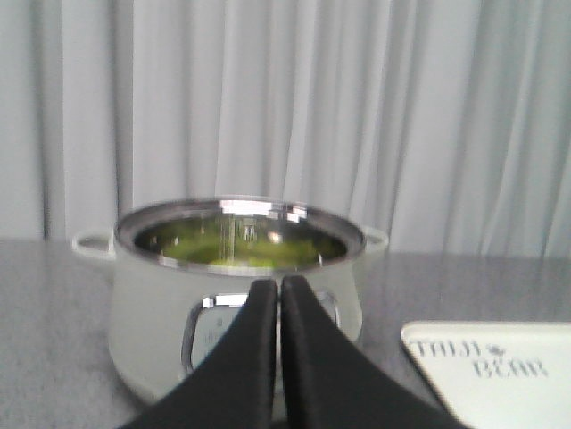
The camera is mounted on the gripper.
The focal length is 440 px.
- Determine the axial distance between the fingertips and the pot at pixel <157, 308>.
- ~17.4cm.
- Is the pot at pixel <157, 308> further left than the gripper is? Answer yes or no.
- Yes.
